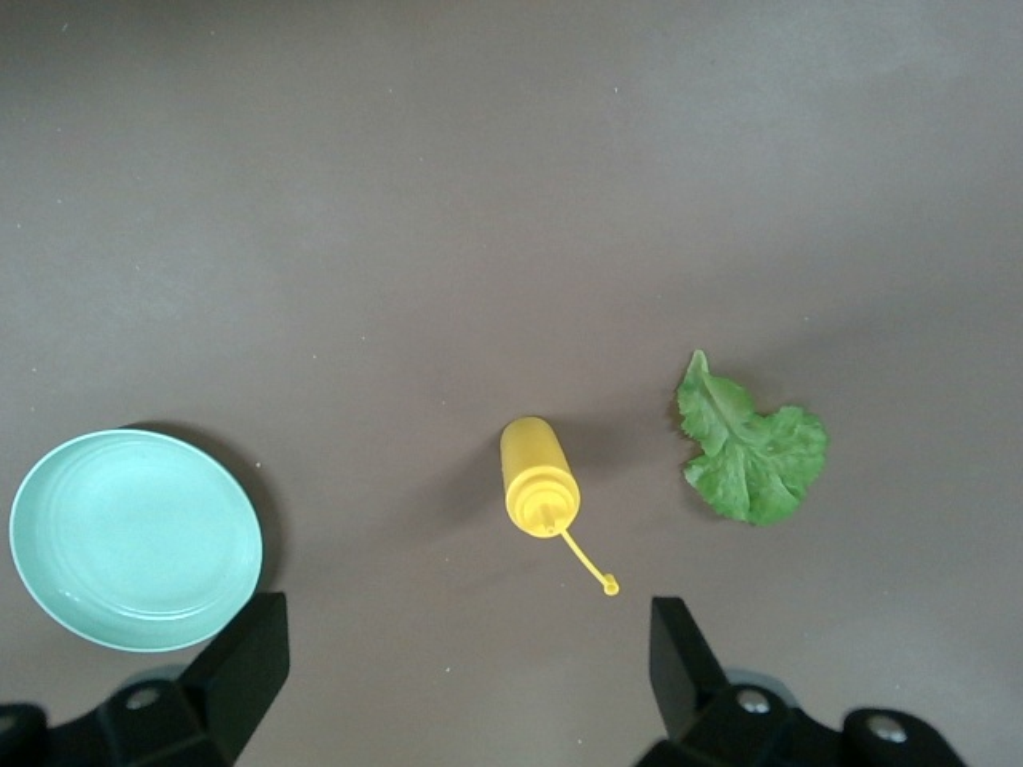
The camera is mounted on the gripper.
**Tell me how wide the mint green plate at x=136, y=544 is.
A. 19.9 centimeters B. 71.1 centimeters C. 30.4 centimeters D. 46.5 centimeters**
A

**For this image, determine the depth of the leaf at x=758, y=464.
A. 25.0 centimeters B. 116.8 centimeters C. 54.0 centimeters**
C

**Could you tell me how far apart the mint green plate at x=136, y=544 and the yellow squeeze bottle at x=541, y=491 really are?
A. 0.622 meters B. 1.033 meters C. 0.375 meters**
C

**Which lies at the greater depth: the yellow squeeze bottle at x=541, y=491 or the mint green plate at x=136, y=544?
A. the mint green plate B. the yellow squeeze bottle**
A

